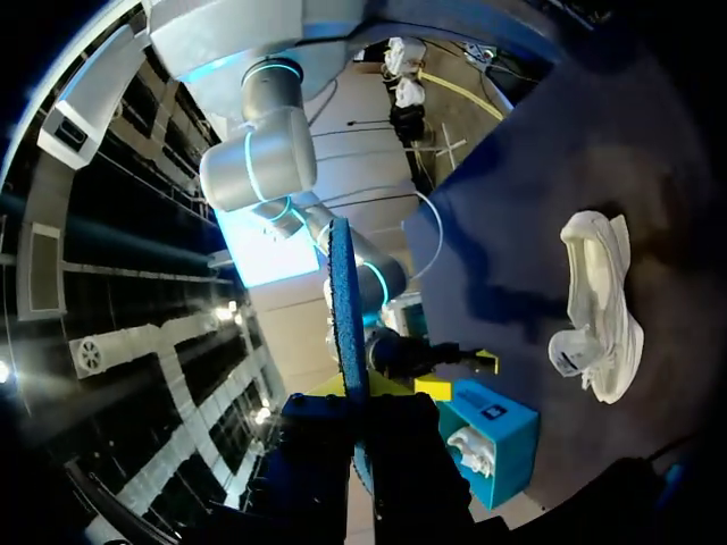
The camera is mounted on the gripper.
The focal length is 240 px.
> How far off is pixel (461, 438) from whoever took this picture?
0.62 meters.
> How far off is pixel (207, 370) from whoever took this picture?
4.19 meters.
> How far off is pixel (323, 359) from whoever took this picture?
2.38 meters.
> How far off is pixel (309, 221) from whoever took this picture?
0.63 meters.
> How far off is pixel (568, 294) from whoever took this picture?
0.31 meters.
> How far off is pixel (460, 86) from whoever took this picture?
1.22 meters.
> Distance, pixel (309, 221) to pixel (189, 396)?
4.81 meters.
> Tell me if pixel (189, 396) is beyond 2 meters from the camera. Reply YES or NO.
YES.
